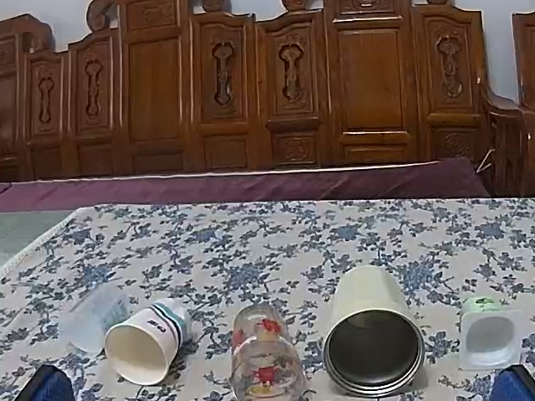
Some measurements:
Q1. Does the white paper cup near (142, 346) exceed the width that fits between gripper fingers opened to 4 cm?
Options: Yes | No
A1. Yes

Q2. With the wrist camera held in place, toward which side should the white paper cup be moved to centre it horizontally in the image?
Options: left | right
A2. right

